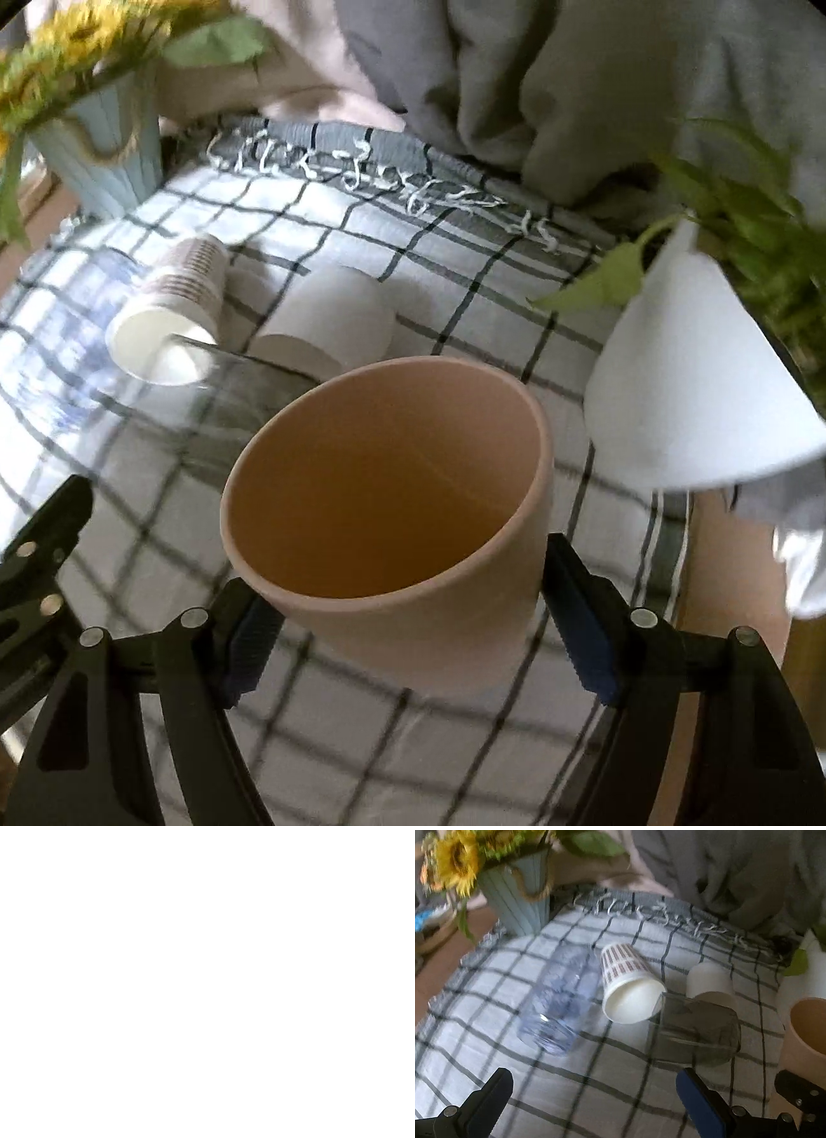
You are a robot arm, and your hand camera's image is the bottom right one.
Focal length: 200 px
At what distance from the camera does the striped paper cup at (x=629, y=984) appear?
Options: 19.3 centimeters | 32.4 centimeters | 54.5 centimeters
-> 19.3 centimeters
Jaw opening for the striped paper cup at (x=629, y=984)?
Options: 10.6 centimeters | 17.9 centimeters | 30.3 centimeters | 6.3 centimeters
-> 6.3 centimeters
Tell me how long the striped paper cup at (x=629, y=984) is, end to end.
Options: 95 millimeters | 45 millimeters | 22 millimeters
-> 95 millimeters
